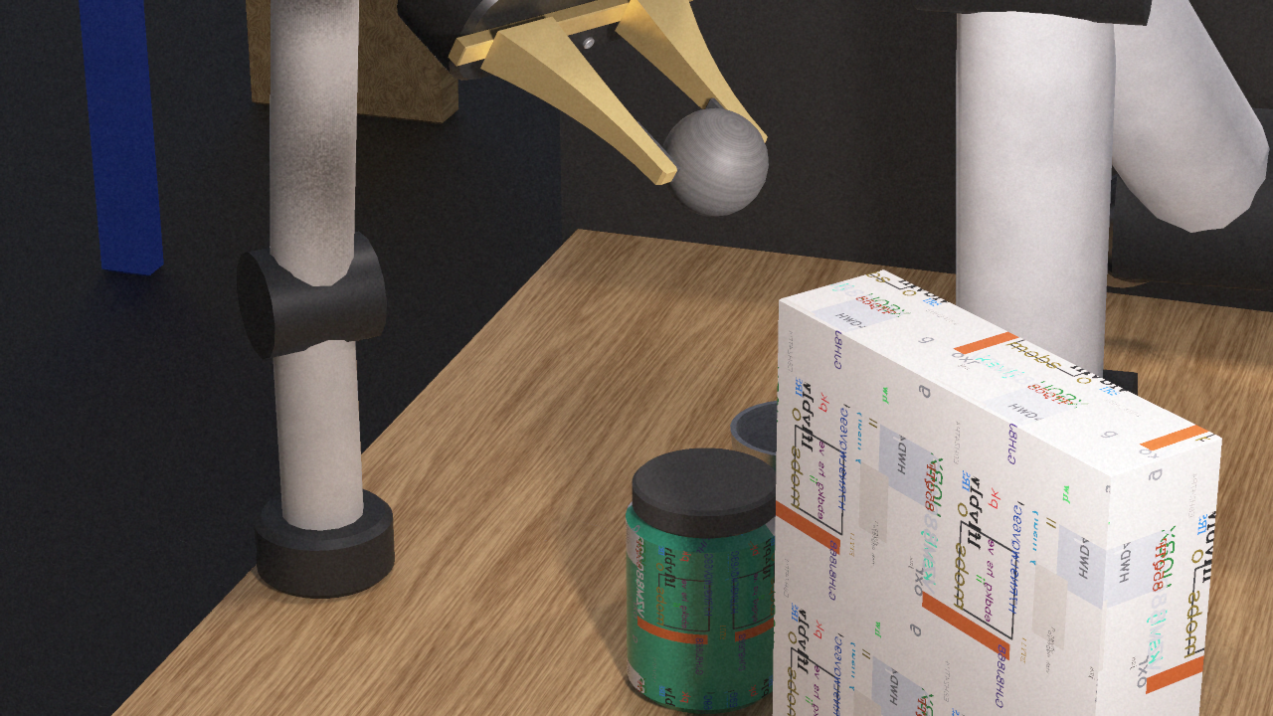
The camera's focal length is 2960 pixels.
how far is the jar at pixel [701, 580] from the ball at pixel [716, 162] in real life Answer: 0.40 m
Please check if the ball at pixel [716, 162]'s width goes beyond 0.02 m. Reply YES or NO. Answer: YES
